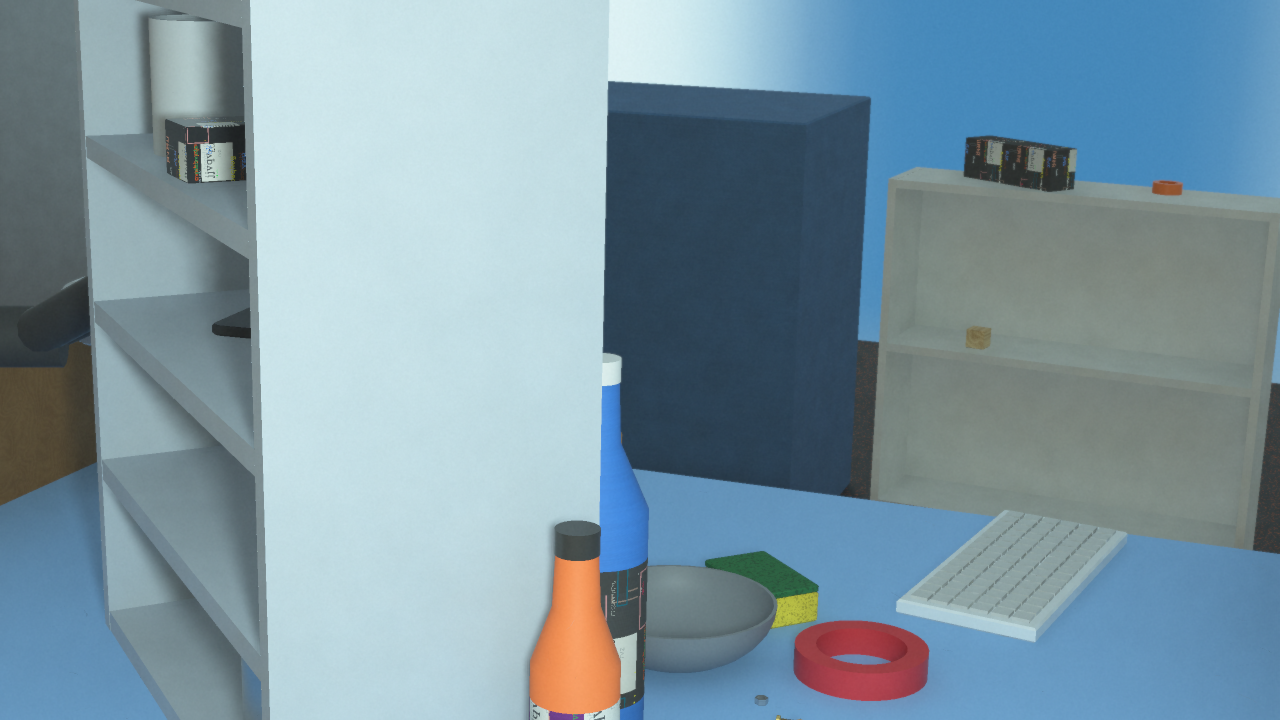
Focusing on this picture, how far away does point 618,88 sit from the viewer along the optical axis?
4.339 meters

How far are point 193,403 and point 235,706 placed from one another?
11.06 inches

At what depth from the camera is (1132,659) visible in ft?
5.188

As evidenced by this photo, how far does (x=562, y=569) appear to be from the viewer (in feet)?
3.871

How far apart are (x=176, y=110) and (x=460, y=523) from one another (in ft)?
1.344

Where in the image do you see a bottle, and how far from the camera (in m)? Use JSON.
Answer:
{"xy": [575, 637], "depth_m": 1.182}

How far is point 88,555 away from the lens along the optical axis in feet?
5.790

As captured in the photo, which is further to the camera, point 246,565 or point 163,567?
point 163,567

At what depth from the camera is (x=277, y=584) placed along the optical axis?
1.138 meters

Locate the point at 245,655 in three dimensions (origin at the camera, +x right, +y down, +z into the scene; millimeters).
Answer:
(-257, 192, 1197)

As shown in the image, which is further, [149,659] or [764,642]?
[764,642]

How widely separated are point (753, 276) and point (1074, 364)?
2.783 ft

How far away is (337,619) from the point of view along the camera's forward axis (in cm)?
116.3

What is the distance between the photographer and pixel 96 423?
1.555 m

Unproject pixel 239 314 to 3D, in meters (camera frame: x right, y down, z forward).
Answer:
(-0.315, -0.036, 1.448)

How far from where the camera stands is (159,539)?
1387 millimetres

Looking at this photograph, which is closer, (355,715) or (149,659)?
(355,715)

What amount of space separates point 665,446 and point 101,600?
2.435 metres
